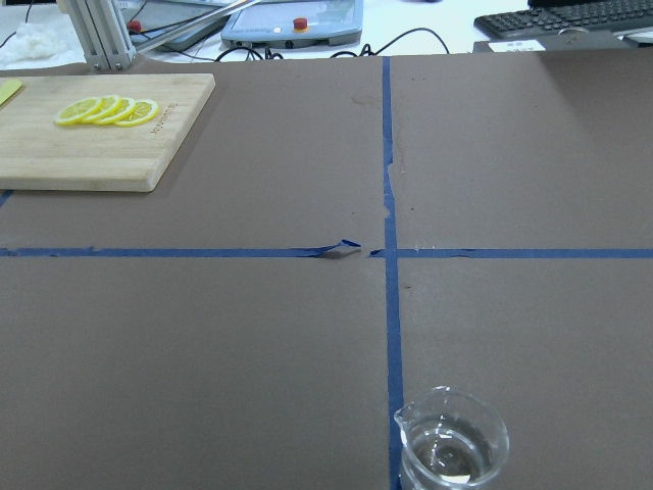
- What's the depth to the spot at pixel (235,293)? No need to be exact.
- 375 millimeters.
- Which of the spot at pixel (136,65) and the spot at pixel (241,462) is at the greater distance from the camera?
- The spot at pixel (136,65).
- Which is more close to camera, the spot at pixel (81,431) or the spot at pixel (333,240)?
- The spot at pixel (81,431).
- Which is at less depth: the spot at pixel (28,464) or the spot at pixel (128,170)?
- The spot at pixel (28,464).
